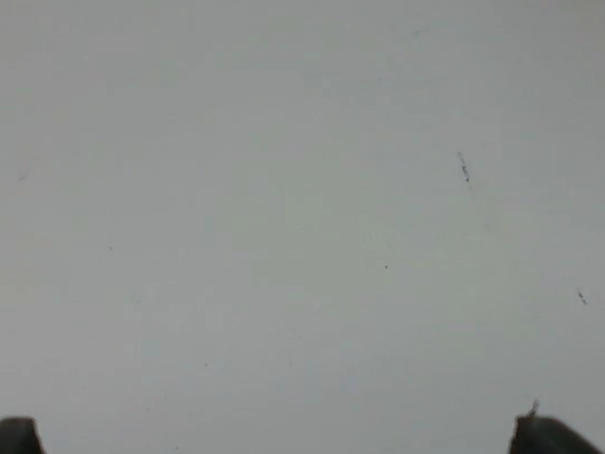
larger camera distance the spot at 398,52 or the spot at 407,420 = spot at 398,52
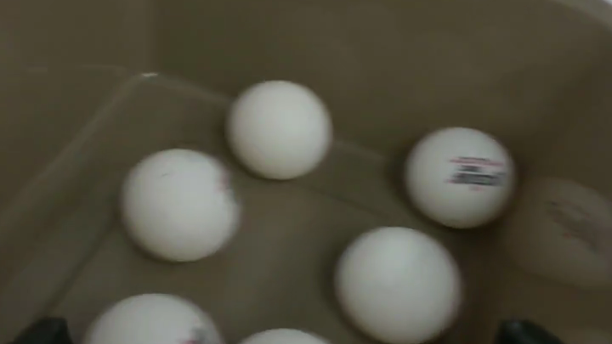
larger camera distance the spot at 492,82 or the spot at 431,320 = spot at 492,82
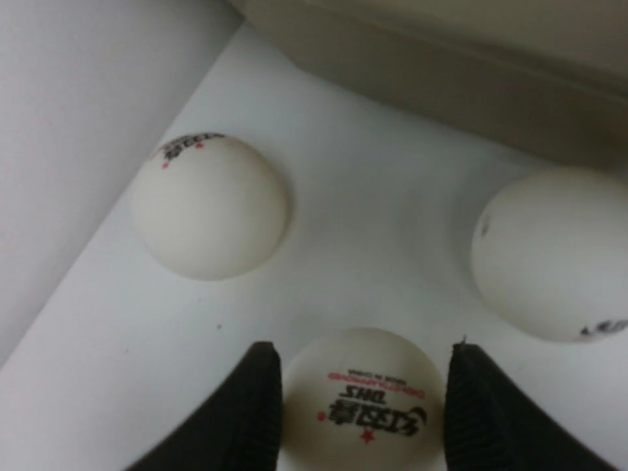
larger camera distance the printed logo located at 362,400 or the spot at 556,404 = spot at 556,404
